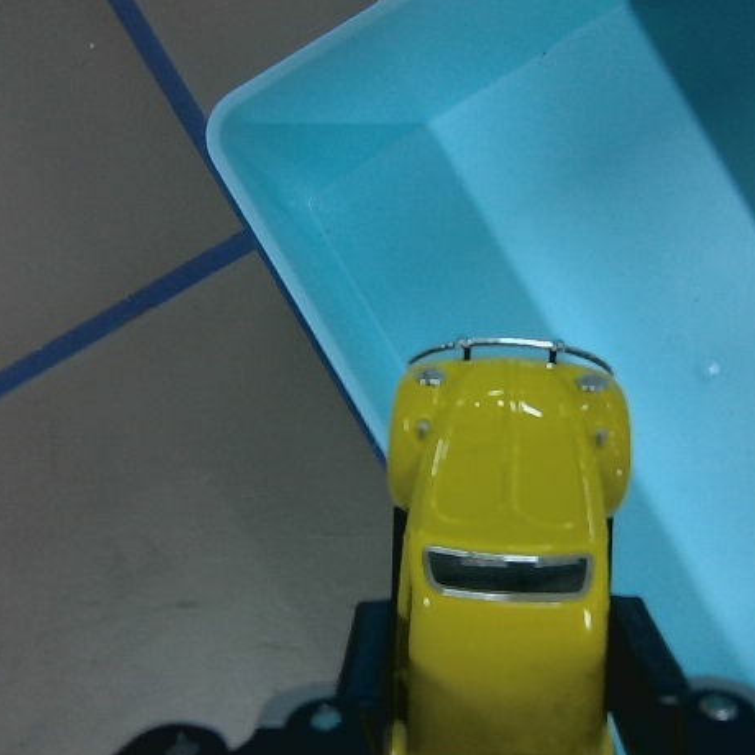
Question: Give the straight-line distance between the car at <504, 549> and the tool tip. Give it in centimeters. Round it. Format: JSON
Answer: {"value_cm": 4}

